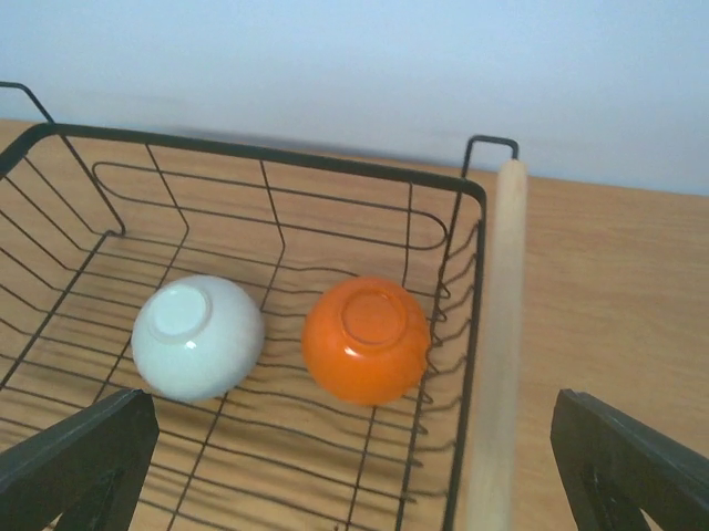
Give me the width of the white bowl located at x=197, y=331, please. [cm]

Looks like 11.1 centimetres.

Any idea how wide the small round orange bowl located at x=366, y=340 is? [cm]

Looks like 10.8 centimetres.

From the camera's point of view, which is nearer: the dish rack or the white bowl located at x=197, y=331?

The white bowl is nearer.

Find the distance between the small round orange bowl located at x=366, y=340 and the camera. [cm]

Maybe 34.5 centimetres.

